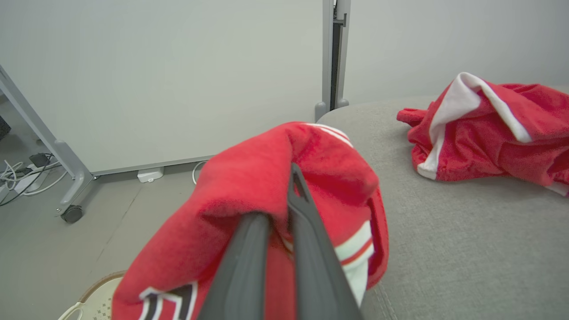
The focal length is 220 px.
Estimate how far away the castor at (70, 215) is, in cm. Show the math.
Physical span ≈ 6.9 cm
Endpoints: (65, 221), (80, 206)
Span in pixels = √((80 − 65)² + (221 − 206)²) = 21 px
Distance from the camera = focal length × physical span ÷ span in pixels = 220 × 6.9 ÷ 21 = 72.3 cm
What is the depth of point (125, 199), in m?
0.830
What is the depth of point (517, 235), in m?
0.204
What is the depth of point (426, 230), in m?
0.229
